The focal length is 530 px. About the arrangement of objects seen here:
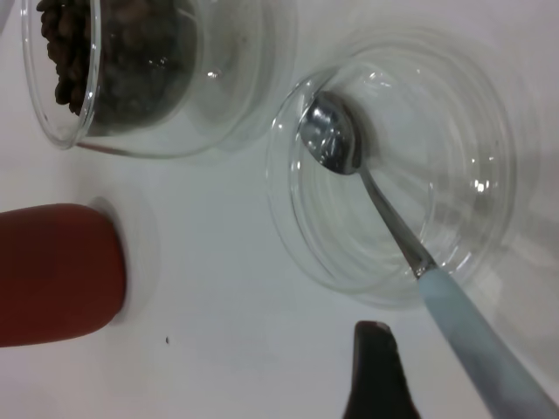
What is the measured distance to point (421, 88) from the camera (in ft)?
0.561

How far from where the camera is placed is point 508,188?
15.2 cm

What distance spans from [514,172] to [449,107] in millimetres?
29

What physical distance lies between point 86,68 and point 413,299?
15.4 centimetres

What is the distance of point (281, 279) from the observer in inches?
9.27

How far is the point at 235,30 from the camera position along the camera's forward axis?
0.745 ft

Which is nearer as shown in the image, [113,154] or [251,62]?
[251,62]

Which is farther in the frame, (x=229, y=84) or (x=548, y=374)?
(x=229, y=84)

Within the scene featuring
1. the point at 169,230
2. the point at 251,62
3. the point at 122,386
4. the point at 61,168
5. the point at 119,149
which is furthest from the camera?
the point at 61,168

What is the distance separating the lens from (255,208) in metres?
0.246

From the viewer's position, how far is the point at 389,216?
186 millimetres

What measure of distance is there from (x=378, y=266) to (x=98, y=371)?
312mm

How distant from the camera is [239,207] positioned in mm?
255

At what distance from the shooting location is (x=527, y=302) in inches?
5.95

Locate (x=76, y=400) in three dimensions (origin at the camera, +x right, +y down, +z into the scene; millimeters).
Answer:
(-176, 164, 475)

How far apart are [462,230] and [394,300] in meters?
0.038

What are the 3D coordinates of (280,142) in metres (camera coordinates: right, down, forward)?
(0.002, -0.031, 0.227)

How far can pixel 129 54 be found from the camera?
18.2 cm

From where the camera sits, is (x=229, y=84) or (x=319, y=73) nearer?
(x=319, y=73)

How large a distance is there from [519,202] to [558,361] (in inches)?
1.77

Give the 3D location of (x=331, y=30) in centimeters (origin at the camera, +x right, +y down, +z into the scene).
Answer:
(2.1, -6.9, 19.8)

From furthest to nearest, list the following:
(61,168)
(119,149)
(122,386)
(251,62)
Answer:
(61,168), (122,386), (119,149), (251,62)
